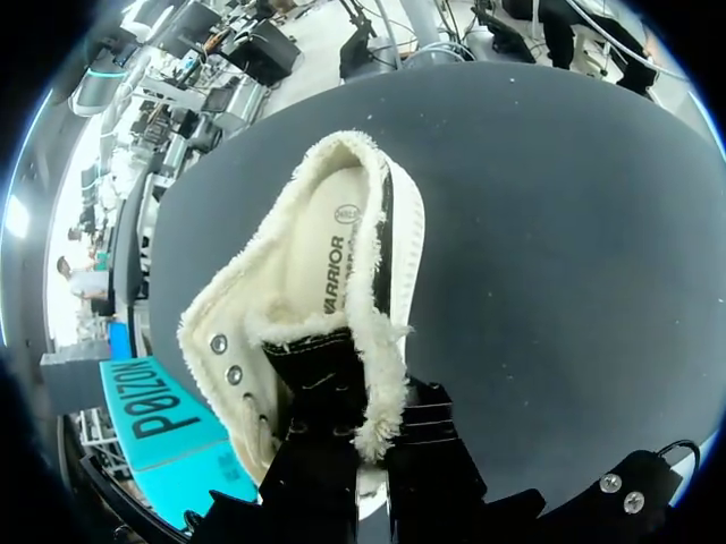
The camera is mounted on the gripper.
Q: What's the camera's distance to the pale insole at pixel (329, 244)?
A) 419 millimetres
B) 769 millimetres
C) 229 millimetres
D) 125 millimetres
A: D
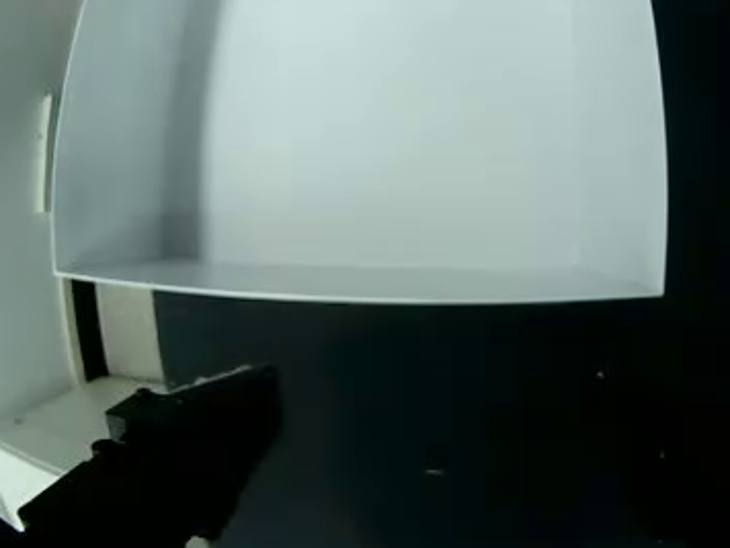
Q: What's the camera's distance to point (177, 144)?
A) 739 millimetres
B) 370 millimetres
C) 185 millimetres
A: B
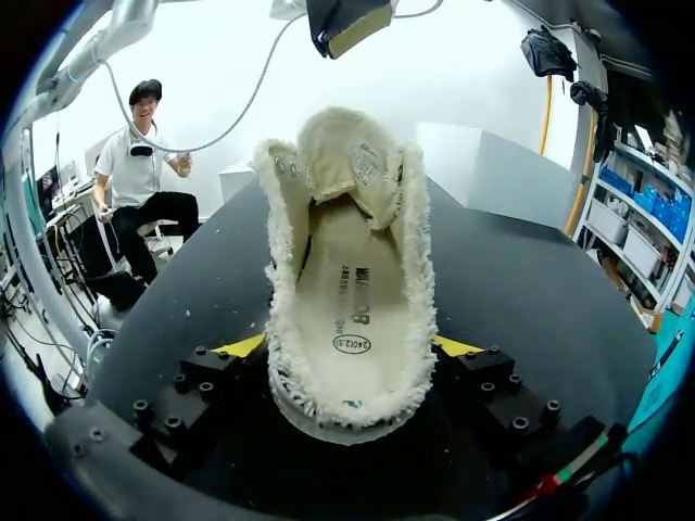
Q: What's the camera's distance to point (507, 170)?
A) 307 millimetres
B) 656 millimetres
C) 1403 millimetres
A: A
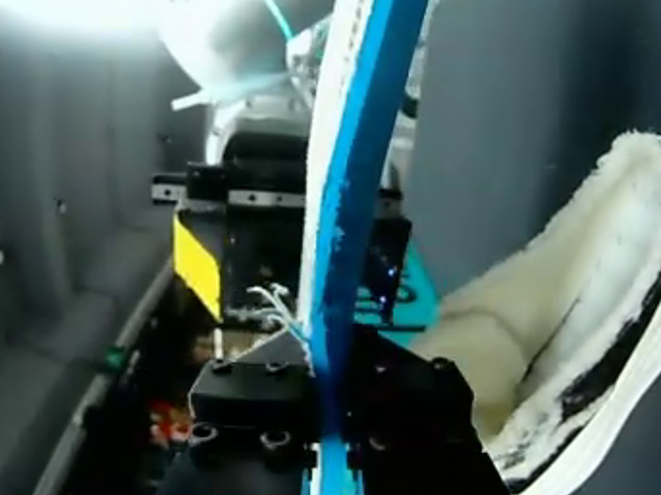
Q: What's the camera's distance to point (205, 341)?
A) 2673 millimetres
B) 4688 millimetres
A: B
